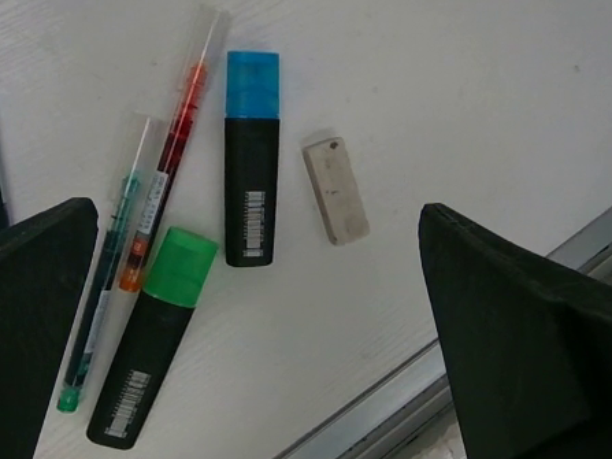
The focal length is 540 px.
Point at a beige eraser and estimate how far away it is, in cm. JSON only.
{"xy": [336, 191], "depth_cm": 27.5}
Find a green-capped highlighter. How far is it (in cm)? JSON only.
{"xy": [148, 341], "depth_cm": 24.6}
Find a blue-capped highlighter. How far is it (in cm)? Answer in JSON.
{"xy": [251, 177], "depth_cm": 25.8}
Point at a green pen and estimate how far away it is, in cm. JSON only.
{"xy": [110, 273], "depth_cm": 24.7}
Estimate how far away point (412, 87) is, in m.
0.298
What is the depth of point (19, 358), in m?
0.107
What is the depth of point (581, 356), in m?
0.071
